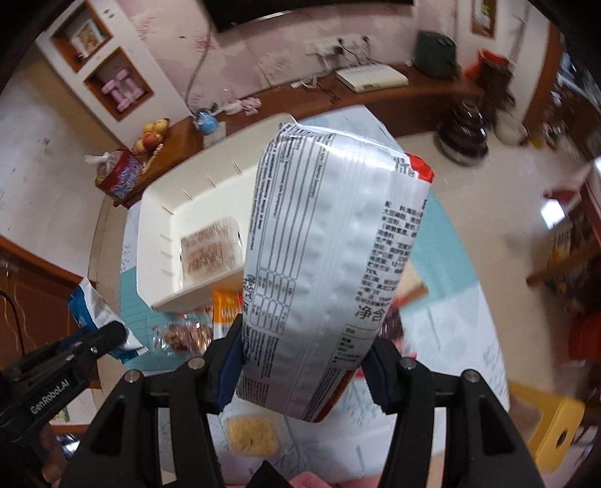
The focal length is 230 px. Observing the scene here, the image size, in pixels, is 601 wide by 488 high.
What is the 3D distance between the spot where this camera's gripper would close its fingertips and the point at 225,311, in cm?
17.3

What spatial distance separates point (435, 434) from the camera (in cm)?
19.8

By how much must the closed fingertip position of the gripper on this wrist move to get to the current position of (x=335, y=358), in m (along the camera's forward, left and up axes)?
(-0.040, -0.013, -0.006)

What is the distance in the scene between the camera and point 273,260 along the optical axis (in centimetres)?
8.1

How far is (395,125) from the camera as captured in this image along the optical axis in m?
1.062

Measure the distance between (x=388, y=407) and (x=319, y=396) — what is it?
0.048 metres

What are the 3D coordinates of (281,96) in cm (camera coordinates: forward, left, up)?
(98.8, 10.3, 85.2)

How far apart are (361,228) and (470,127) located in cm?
134.5

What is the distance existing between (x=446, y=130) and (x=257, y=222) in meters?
1.421

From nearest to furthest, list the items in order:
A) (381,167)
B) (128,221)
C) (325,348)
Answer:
(381,167)
(325,348)
(128,221)

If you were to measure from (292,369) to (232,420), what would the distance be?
0.245 meters

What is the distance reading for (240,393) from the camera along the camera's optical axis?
113 millimetres

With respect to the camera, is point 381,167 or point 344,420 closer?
point 381,167

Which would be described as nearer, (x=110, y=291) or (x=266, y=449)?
(x=266, y=449)

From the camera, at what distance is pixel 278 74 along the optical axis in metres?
0.989

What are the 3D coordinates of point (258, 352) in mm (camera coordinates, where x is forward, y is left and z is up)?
(95, 19, -42)

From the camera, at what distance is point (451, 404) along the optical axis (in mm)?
58

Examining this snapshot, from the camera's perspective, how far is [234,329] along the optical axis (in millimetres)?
97

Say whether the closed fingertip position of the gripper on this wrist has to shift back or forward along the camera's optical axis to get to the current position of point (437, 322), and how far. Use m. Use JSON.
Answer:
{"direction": "forward", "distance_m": 0.124}

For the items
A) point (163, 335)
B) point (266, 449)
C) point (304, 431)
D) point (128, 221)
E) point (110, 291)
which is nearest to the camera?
point (266, 449)

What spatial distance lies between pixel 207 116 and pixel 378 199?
3.981ft

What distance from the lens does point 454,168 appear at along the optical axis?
103.8 cm

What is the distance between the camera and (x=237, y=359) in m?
0.089

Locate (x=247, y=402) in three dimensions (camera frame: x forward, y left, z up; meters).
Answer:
(0.272, 0.075, -0.202)

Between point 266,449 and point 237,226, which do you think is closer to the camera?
point 266,449

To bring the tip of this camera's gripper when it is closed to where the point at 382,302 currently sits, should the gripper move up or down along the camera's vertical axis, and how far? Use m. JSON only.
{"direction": "up", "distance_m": 0.020}

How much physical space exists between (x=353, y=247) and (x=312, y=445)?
0.298m
